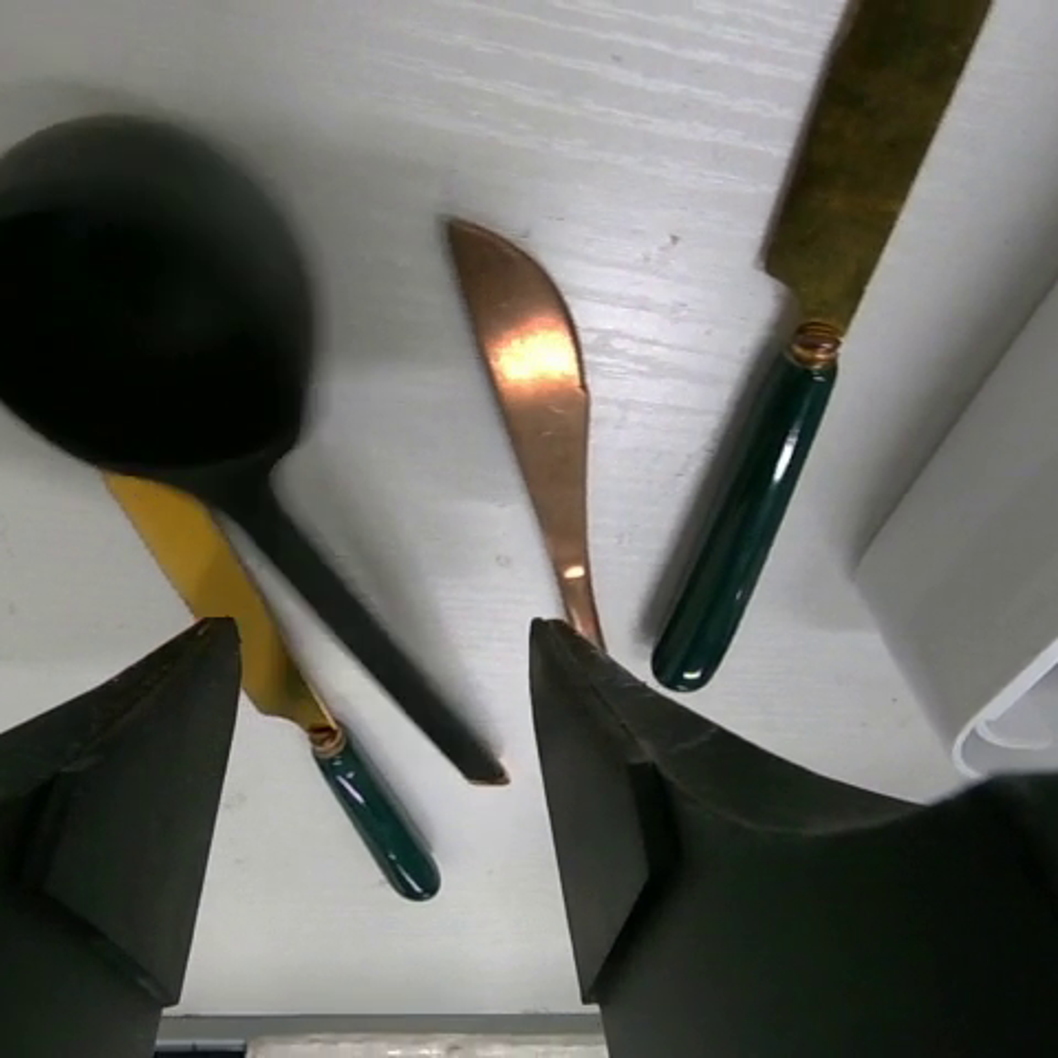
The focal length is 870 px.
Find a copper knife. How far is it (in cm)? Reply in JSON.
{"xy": [534, 411], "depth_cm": 14.6}
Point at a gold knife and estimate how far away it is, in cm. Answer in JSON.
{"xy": [217, 585], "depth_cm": 17.0}
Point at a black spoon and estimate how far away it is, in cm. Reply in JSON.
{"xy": [122, 287], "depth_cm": 10.4}
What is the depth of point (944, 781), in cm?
24.5
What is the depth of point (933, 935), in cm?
4.0
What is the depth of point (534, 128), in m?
0.116
